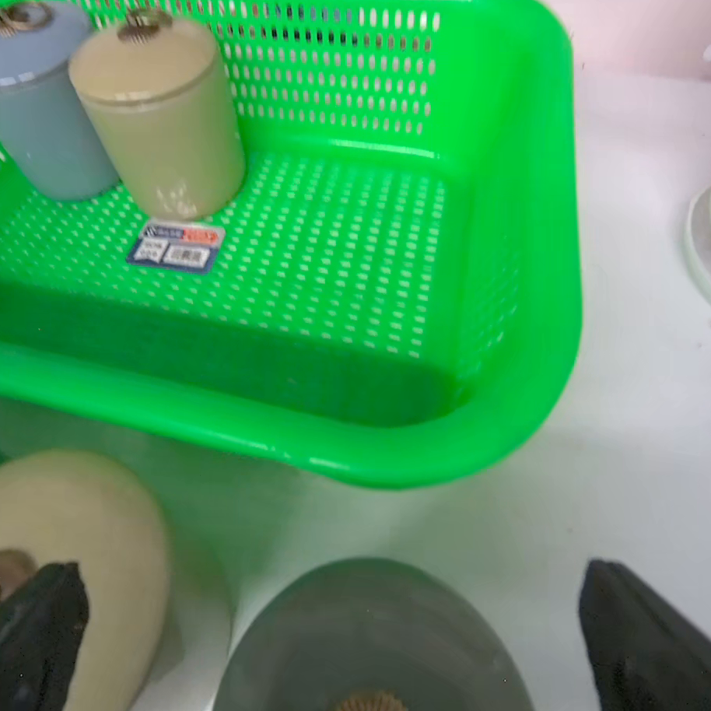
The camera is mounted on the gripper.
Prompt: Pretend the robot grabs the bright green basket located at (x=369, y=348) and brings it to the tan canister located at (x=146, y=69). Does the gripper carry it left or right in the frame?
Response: Left.

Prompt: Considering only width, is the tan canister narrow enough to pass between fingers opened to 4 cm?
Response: No.

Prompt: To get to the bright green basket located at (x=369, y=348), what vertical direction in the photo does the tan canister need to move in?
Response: Down.

